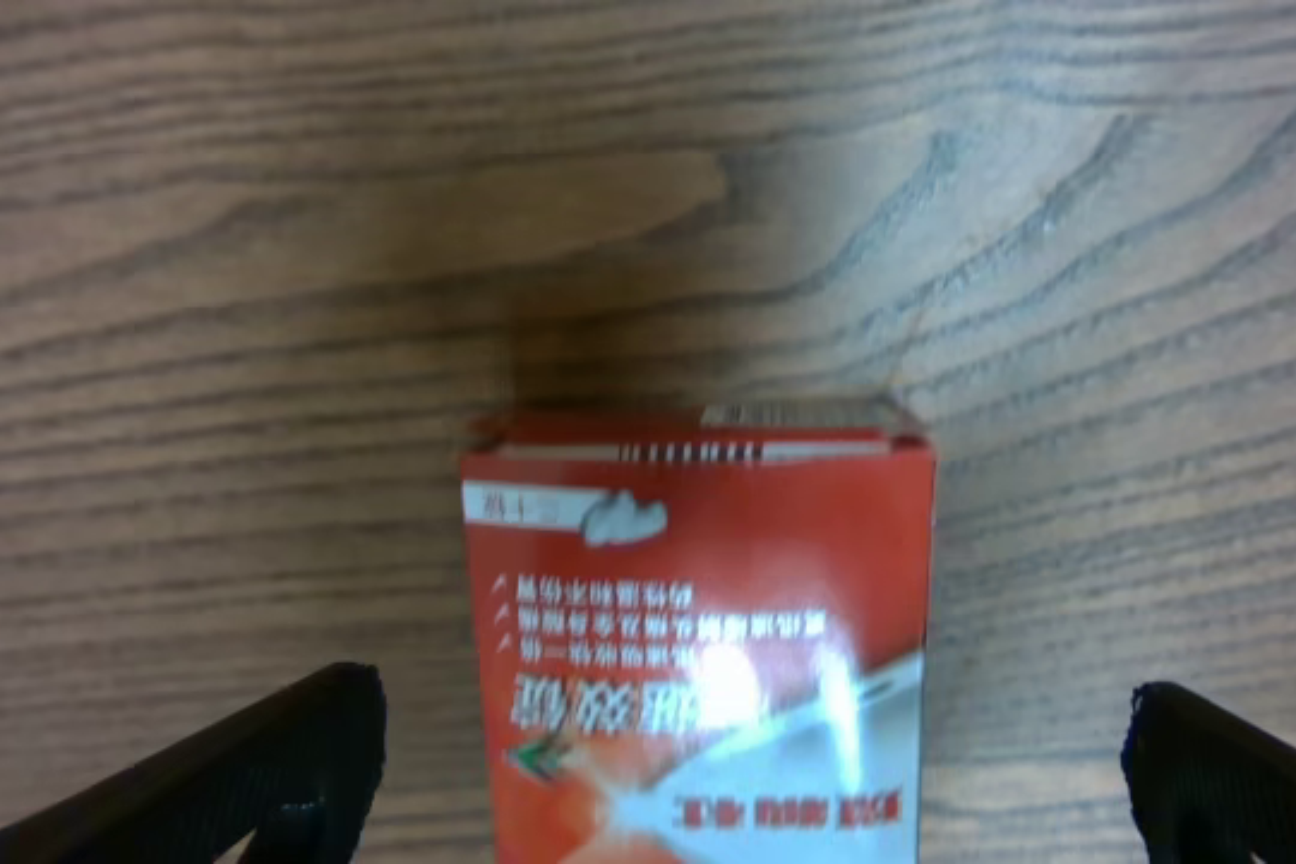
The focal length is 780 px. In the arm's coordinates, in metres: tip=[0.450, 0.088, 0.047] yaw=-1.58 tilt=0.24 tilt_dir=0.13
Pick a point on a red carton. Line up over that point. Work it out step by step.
Red carton: pixel (697, 541)
Going straight down, the gripper lands at: (750, 628)
Offset right in the picture ≈ -0.008 m
Offset up in the picture ≈ 0.013 m
Picture right, in the arm's axes = (cos(yaw), sin(yaw)) = (cos(-1.58), sin(-1.58)) = (-0.009, -1.000)
Picture up, in the arm's axes = (-sin(yaw), cos(yaw)) = (1.000, -0.009)
Move = offset right × picture right + offset up × picture up = -0.008 × (-0.009, -1.000) + 0.013 × (1.000, -0.009) = (0.013, 0.008) m
New position = tip + move = (0.450, 0.088) + (0.013, 0.008) = (0.463, 0.096) m
Distance to move = √(0.013² + 0.008²) = 0.015 m
Lined up before moving (within 0.02 m)? 0.015 < 0.02, so yes
